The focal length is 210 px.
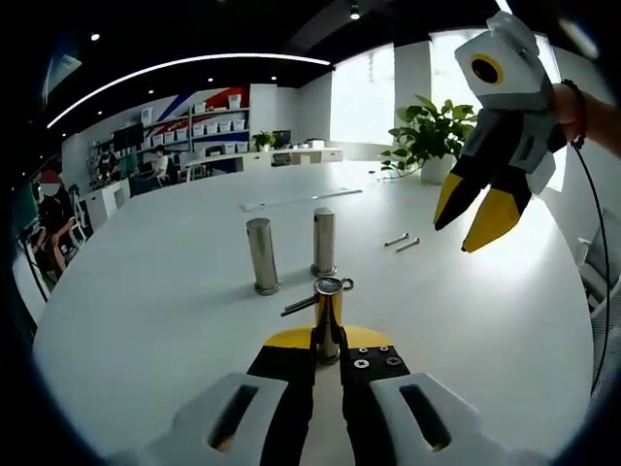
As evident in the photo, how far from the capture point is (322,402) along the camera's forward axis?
0.291 feet

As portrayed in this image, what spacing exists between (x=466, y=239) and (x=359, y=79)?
4.216 meters

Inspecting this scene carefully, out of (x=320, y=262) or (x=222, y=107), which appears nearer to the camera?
(x=320, y=262)

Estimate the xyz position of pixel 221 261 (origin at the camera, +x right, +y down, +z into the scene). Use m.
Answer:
(-0.117, 0.029, 0.217)

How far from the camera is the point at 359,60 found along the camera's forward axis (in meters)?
2.850

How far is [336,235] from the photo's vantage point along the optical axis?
280 millimetres

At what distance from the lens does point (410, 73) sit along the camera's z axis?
6.613 feet

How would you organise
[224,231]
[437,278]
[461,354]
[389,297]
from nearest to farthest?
[461,354] < [389,297] < [437,278] < [224,231]

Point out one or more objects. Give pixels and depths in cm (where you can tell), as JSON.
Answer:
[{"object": "upright metal pin", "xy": [327, 313], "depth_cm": 9.5}, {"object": "cotter pin", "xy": [308, 300]}]

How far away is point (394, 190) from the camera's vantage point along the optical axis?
1.771ft

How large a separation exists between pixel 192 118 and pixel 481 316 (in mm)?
5425

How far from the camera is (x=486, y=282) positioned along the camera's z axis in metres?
0.178

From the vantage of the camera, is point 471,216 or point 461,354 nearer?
point 461,354

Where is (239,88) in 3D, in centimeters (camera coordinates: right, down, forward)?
(-213.0, -375.3, 392.2)

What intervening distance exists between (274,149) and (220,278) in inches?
137.22

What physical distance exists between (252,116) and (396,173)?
16.254 ft

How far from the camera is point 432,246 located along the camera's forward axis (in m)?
0.256

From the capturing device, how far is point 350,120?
11.726 feet
